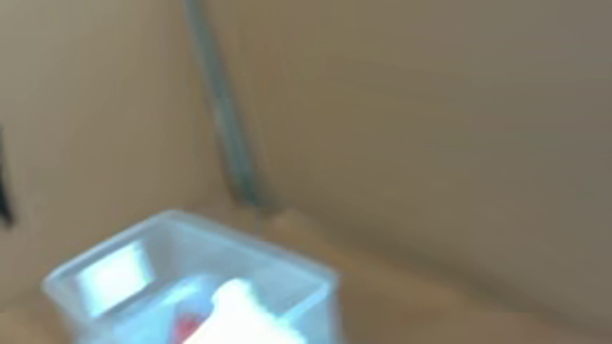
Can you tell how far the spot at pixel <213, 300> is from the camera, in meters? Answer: 0.887 meters
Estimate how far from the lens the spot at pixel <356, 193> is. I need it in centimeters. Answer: 91.4 centimeters
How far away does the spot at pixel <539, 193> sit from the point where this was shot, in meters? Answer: 0.695 meters
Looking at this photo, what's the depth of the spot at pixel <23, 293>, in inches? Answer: 39.7 inches
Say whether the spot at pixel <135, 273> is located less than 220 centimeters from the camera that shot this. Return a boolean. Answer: True
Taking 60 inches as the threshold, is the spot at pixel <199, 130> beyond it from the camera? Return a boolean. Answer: False
